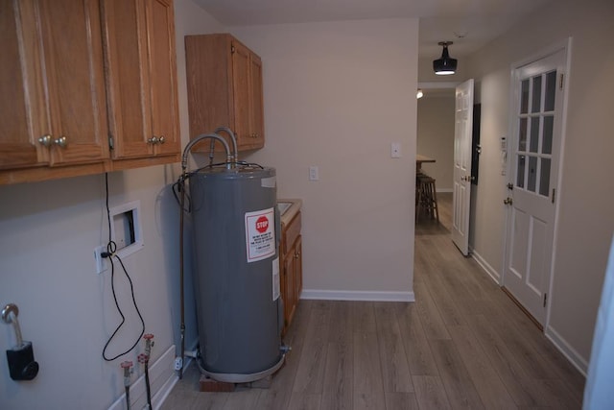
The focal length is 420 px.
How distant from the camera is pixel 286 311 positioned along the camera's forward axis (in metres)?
2.94

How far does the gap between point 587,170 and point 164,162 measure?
2.42 m

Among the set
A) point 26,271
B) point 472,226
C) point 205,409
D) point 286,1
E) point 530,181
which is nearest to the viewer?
point 26,271

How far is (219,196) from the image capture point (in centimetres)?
220

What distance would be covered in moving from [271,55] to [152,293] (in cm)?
218

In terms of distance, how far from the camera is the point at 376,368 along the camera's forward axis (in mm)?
2652

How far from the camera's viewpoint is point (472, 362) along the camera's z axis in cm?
269

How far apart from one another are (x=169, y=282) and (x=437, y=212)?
567 cm

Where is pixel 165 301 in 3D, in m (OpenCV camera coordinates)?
(-0.83, 0.56, 2.44)

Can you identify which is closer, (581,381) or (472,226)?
(581,381)

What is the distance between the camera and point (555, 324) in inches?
114

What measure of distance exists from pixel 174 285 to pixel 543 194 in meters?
2.73

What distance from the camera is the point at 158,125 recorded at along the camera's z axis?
5.40ft

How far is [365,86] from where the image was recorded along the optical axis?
11.3 feet

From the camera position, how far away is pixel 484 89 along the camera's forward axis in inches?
178

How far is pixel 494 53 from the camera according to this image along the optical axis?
13.9 ft

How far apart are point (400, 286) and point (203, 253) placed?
6.72 feet

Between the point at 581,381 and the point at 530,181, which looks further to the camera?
the point at 530,181

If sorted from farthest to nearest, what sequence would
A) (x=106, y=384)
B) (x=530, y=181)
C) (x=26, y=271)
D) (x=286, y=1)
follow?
(x=530, y=181)
(x=286, y=1)
(x=106, y=384)
(x=26, y=271)

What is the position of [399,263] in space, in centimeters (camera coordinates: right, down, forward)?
(82, 52, 370)

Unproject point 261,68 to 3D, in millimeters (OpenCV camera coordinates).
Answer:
(-378, -1130, 3467)

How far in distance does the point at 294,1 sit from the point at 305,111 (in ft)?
3.01

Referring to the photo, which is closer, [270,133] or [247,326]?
[247,326]
